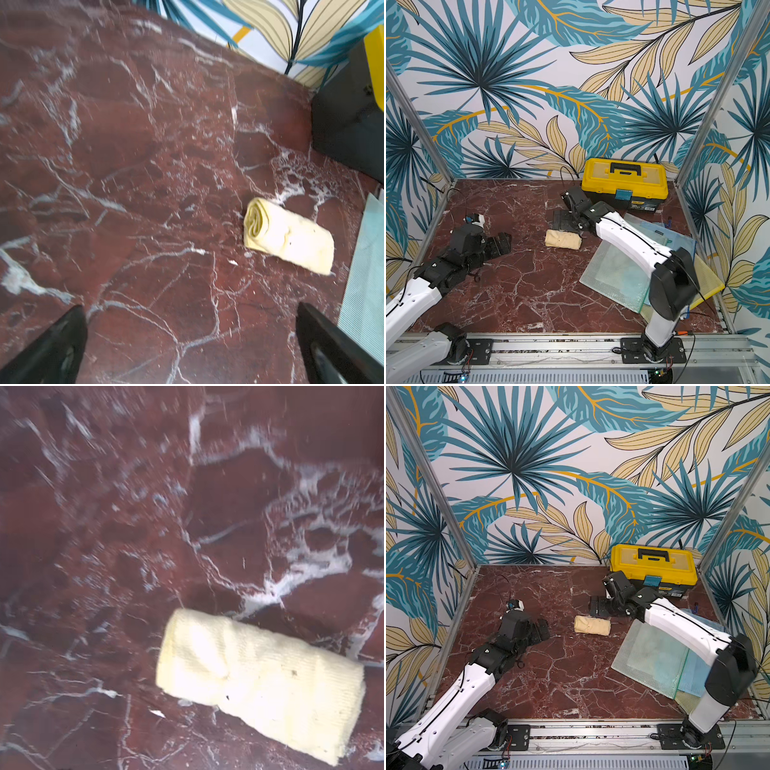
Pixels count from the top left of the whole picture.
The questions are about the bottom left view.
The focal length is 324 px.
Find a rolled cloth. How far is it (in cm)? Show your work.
Pixel: (259, 686)
Opposite edges: (162, 642), (357, 718)
Size in the image = sqrt((357 - 162)**2 + (718 - 642)**2) = 209 px
True size ~ 14.8 cm
Distance = focal length * true size / size in the image = 324 * 14.8 / 209 = 22.9 cm
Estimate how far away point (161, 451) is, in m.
0.324
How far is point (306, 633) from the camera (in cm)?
26.3
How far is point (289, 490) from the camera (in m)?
0.282
